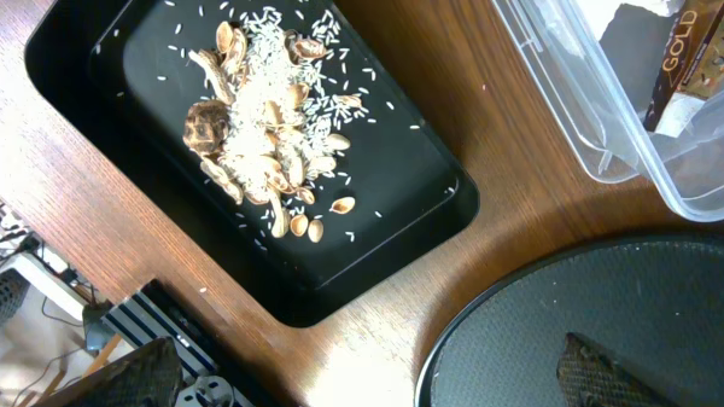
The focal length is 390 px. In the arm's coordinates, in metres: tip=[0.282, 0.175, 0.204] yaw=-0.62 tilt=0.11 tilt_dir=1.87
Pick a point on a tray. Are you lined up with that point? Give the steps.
Tray: at (97, 68)
Spot straight below the gripper: (397, 156)
Gap right in the image ≈ -0.223 m
Gap up in the image ≈ 0.061 m
Image right, in the arm's axes = (cos(yaw), sin(yaw)) = (cos(-0.62), sin(-0.62)) = (0.814, -0.581)
Image up, in the arm's axes = (-sin(yaw), cos(yaw)) = (0.581, 0.814)
Move = gap right * image right + gap up * image up = -0.223 * (0.814, -0.581) + 0.061 * (0.581, 0.814) = (-0.146, 0.179) m
Target = tip + move = (0.282, 0.175) + (-0.146, 0.179) = (0.136, 0.354) m
Distance to move = sqrt((-0.146)^2 + 0.179^2) = 0.231 m
Lined up (within 0.02 m)? 0.231 >= 0.02, so no
